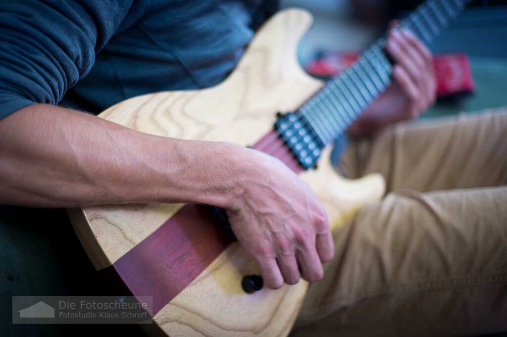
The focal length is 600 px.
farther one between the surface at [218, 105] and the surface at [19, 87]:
the surface at [218, 105]
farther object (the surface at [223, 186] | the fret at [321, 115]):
the fret at [321, 115]
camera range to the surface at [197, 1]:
25.6 inches
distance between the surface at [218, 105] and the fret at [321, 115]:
5.5 inches
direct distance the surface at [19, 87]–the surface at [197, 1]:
8.7 inches
